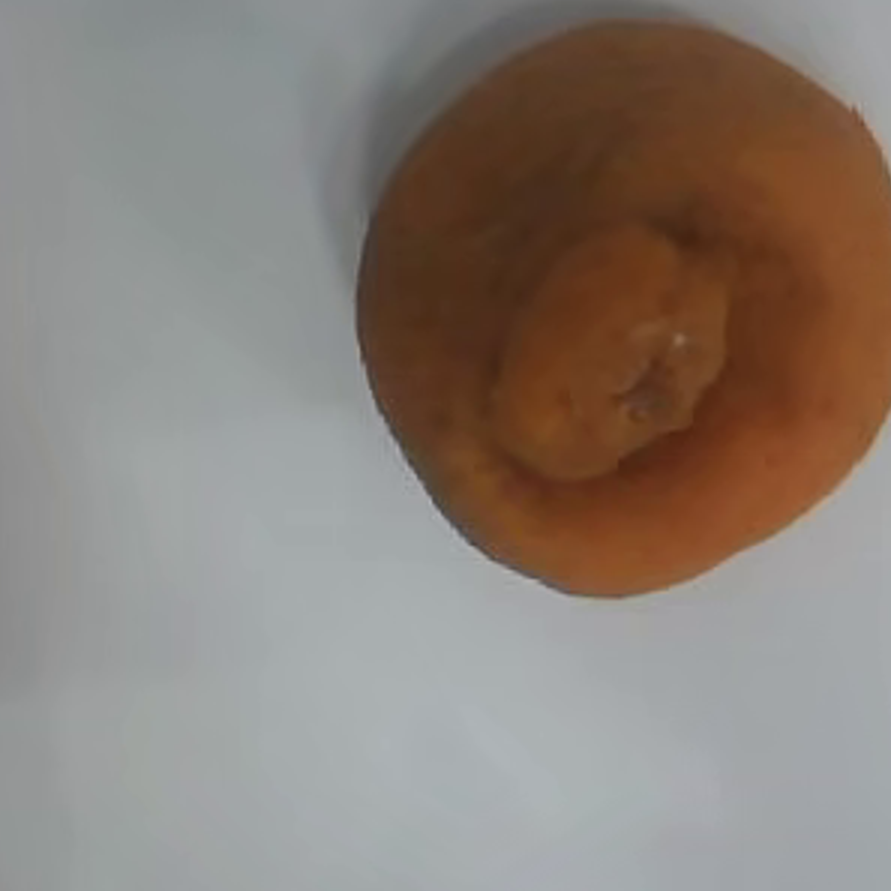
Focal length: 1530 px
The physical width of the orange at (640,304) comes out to 3.2 inches.
